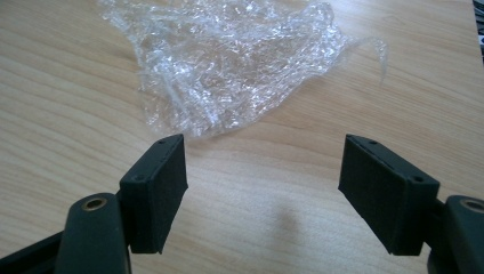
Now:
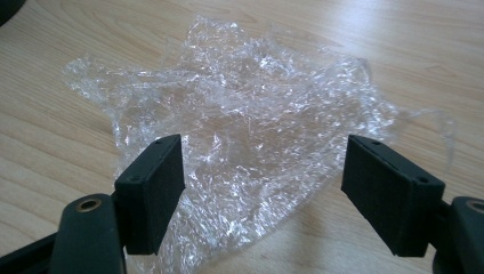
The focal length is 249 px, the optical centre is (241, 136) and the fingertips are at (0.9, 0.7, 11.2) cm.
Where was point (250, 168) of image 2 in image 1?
[238, 78]
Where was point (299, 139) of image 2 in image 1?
[276, 60]
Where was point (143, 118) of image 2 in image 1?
[157, 43]
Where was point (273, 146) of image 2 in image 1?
[256, 64]
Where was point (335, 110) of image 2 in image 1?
[303, 39]
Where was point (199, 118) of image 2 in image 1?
[200, 44]
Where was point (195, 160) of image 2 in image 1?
[199, 73]
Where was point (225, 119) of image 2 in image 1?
[220, 45]
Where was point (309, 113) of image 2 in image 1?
[284, 41]
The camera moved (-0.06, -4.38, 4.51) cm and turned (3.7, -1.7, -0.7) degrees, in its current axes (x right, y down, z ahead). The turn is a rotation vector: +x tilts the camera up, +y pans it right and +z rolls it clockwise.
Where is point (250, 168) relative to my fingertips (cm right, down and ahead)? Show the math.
Same point in image 1: (238, 78)
Lens distortion: small
Without the rotation = (238, 78) rotated by (-3.7, 1.7, 0.7) degrees = (246, 95)
Disparity in y = 95 - 168 = -73 px
Pixels from centre = 95 - 136 = -41 px
Depth = (focal length · move down - pixels from centre · move ahead) / disparity = (249 · (-4.38) - (-41) · 4.51) / (-73) = (-1090.62 - (-184.91)) / (-73) = -905.71 / (-73) = 12.4 cm
Right of the camera = (x - centre x) · depth / focal length = (250 - 241) · 12.4 / 249 = 0.4 cm
Down from the camera = (y - centre y) · depth / focal length = (168 - 136) · 12.4 / 249 = 1.6 cm
From the fingertips = (right, down, depth) - fingertips = (0.4, 1.6, 12.4) - (0.9, 0.7, 11.2) = (-0.5, 0.9, 1.2) cm
Between the fingers? maybe
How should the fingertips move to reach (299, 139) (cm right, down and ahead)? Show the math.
Same point in image 1: (276, 60)
Lens distortion: small
Without the rotation = (276, 60) rotated by (-3.7, 1.7, 0.7) degrees = (284, 77)
Disparity in y = 77 - 139 = -62 px
Pixels from centre = 77 - 136 = -59 px
Depth = (focal length · move down - pixels from centre · move ahead) / disparity = (249 · (-4.38) - (-59) · 4.51) / (-62) = (-1090.62 - (-266.09)) / (-62) = -824.53 / (-62) = 13.3 cm
Right of the camera = (x - centre x) · depth / focal length = (299 - 241) · 13.3 / 249 = 3.1 cm
Down from the camera = (y - centre y) · depth / focal length = (139 - 136) · 13.3 / 249 = 0.2 cm
From the fingertips = (right, down, depth) - fingertips = (3.1, 0.2, 13.3) - (0.9, 0.7, 11.2) = (2.2, -0.5, 2.1) cm
Between the fingers? no
